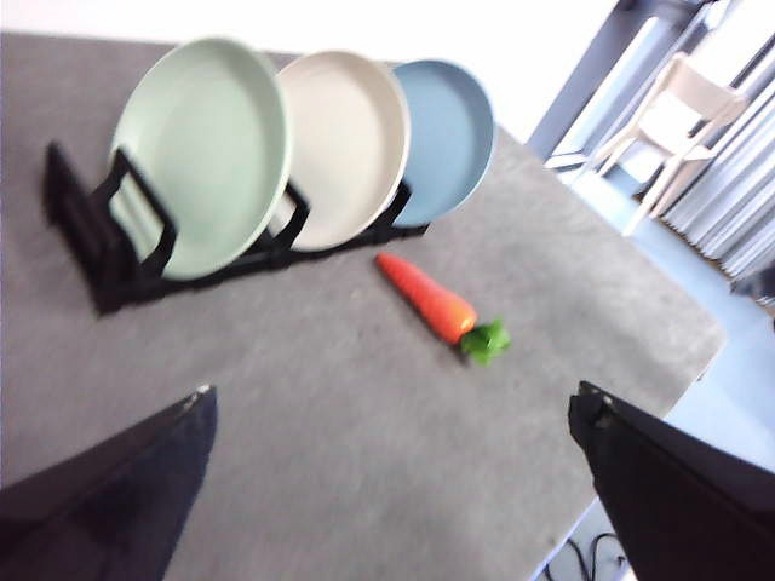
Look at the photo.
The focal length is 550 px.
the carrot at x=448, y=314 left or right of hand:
right
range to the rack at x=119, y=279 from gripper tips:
38.1 centimetres
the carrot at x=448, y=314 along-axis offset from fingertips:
41.7 centimetres
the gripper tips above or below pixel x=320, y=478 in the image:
above
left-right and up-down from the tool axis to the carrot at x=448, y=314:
5.5 centimetres right, then 15.3 centimetres down
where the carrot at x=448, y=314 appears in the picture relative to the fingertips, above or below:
above
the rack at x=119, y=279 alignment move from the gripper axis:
22.1 centimetres left, then 7.3 centimetres down
